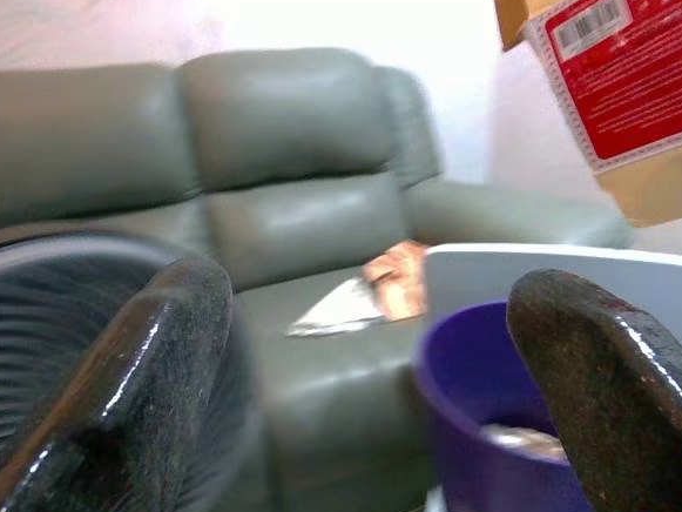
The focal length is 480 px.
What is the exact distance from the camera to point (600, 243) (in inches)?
35.09

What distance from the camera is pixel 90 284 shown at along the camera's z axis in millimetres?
302

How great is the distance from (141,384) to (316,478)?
821mm

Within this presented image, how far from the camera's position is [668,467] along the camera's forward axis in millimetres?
60

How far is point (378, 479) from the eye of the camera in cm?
84.1

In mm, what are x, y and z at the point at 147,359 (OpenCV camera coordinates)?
(-26, 14, 63)

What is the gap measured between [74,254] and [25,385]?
0.268 feet

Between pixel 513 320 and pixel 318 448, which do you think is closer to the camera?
pixel 513 320

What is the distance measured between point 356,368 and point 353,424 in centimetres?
9.0

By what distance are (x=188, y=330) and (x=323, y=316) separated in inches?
34.94

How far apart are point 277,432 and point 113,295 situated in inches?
20.63

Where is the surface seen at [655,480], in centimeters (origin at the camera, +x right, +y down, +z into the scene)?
(4.0, 2.9, 6.2)

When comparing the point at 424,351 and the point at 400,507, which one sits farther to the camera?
the point at 400,507

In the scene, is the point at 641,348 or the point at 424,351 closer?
the point at 641,348

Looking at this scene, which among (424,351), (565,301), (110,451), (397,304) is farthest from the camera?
(397,304)

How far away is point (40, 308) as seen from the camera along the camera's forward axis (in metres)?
0.288

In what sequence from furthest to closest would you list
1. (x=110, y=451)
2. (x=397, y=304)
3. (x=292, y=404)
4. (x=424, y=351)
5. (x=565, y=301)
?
(x=397, y=304) > (x=292, y=404) > (x=424, y=351) > (x=565, y=301) > (x=110, y=451)

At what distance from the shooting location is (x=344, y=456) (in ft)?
2.622

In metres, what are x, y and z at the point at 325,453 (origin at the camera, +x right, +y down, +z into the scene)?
(-0.025, 0.324, 0.789)

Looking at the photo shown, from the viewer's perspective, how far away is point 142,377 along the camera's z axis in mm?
61

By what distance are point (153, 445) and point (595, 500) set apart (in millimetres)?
66

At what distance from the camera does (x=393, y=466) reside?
83.5 cm

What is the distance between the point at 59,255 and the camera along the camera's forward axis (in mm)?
290
